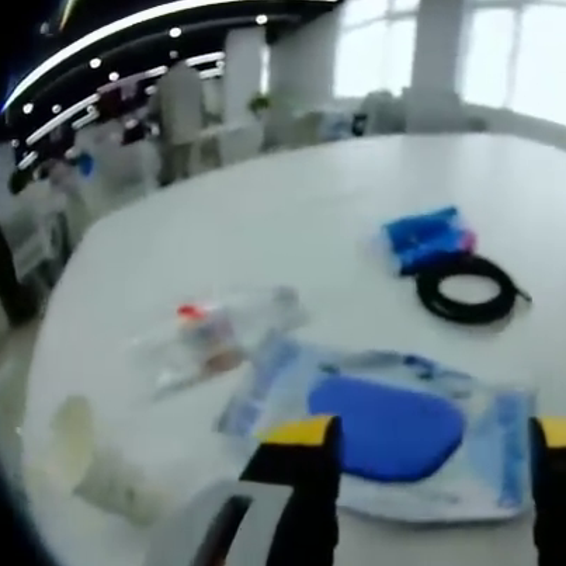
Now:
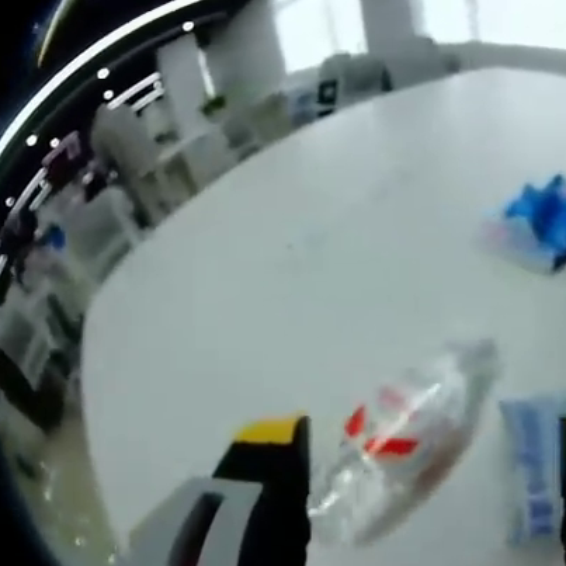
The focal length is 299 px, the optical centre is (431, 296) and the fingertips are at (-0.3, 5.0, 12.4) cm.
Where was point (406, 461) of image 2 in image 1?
[199, 340]
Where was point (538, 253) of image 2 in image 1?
[392, 260]
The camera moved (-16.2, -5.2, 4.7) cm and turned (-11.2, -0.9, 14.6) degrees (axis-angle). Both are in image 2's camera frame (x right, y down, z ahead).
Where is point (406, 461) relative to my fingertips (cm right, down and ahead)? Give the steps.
Match in image 1: (199, 340)
Lens distortion: too large to triangulate
Depth by eye ≈ 14.4 cm
Right of the camera ≈ -1.3 cm
Down from the camera ≈ 8.9 cm
Offset = (right, down, depth) - fingertips = (-1.3, 8.9, 14.4) - (-0.3, 5.0, 12.4) = (-1.0, 3.9, 2.0) cm
Is that point where the fingertips would close? no
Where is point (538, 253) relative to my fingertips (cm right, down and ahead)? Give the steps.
Match in image 1: (392, 260)
Lens distortion: small
With the camera's turn undone = (392, 260) rotated by (11.2, 0.9, -14.6) degrees = (380, 210)
Shift in x = 380 - 538 = -158 px
Pixels from centre = 380 - 431 = -51 px
Depth = (focal length · move right - pixels from centre · move ahead) / shift = (299 · (-16.2) - (-51) · 4.7) / (-158) = (-4843.8 - (-239.7)) / (-158) = -4604.1 / (-158) = 29.1 cm
Right of the camera ≈ 11.0 cm
Down from the camera ≈ -4.4 cm
Offset = (right, down, depth) - fingertips = (11.0, -4.4, 29.1) - (-0.3, 5.0, 12.4) = (11.3, -9.4, 16.7) cm
Is that point where the fingertips would close? no
